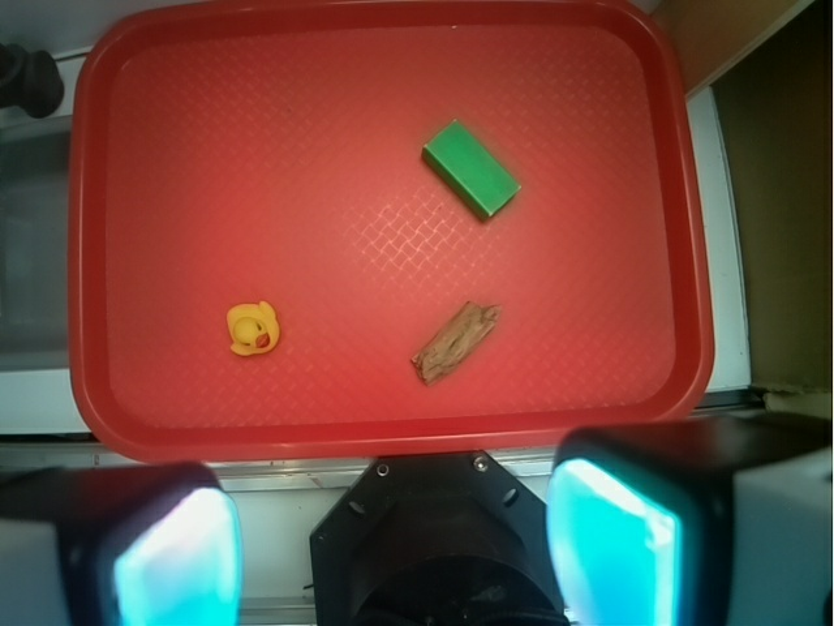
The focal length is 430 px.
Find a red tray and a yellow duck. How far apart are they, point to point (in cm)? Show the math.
Red tray: at (326, 209), depth ≈ 27.4 cm
Yellow duck: at (253, 327), depth ≈ 26.3 cm
Difference across the image ≈ 8.7 cm
Depth difference = 27.4 - 26.3 = 1.1 cm
Straight-line distance = √(difference across the image² + depth difference²) = √(8.7² + 1.1²) = 8.8 cm
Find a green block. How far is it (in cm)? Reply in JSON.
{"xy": [472, 168], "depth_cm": 26.8}
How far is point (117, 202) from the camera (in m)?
0.272
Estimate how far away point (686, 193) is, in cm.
26.6
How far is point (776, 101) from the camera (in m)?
0.239
